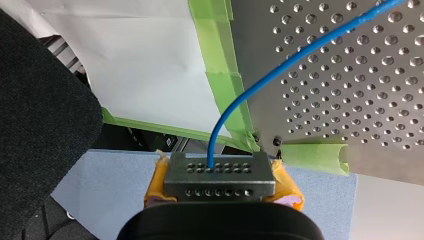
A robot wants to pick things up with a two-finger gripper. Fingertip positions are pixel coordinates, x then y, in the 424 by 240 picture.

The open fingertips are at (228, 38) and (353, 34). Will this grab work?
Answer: No

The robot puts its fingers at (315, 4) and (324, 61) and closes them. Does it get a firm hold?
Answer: Yes

